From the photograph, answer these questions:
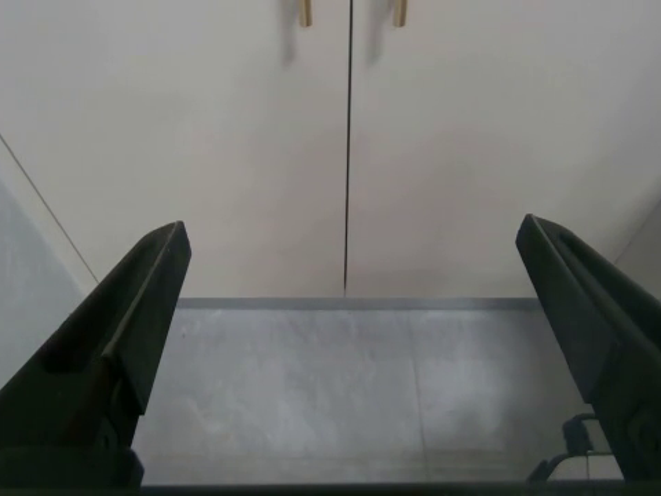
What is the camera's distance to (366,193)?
60.2 cm

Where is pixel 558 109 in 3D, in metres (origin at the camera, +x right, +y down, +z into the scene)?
(0.254, -0.154, 0.501)

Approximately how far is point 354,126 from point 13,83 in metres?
0.375

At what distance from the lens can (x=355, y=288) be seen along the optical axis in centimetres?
77.6

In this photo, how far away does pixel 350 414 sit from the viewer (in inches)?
31.47

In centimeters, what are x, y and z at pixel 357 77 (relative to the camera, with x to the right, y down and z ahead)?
(2.8, -17.9, 47.2)

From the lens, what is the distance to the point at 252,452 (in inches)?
29.91

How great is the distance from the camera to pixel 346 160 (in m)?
0.558

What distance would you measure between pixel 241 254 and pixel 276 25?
36.3 cm

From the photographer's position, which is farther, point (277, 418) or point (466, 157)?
point (277, 418)

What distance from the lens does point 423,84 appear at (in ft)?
1.568

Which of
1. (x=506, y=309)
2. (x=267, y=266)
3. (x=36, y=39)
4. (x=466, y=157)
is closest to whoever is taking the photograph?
(x=36, y=39)

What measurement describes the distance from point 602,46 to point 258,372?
2.387ft

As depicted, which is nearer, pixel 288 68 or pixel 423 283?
pixel 288 68

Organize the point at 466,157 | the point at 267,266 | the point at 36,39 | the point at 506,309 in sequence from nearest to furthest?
the point at 36,39 → the point at 466,157 → the point at 267,266 → the point at 506,309

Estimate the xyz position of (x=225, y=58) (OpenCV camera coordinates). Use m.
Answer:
(-0.107, -0.192, 0.454)

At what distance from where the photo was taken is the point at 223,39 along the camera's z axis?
439 mm

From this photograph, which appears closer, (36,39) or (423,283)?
(36,39)

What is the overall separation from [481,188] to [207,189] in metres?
0.363

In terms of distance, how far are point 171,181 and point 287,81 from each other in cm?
21.5

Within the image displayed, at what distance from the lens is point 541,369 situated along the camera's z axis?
846 millimetres

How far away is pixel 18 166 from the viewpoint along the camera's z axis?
1.854 feet

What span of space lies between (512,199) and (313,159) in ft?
0.912
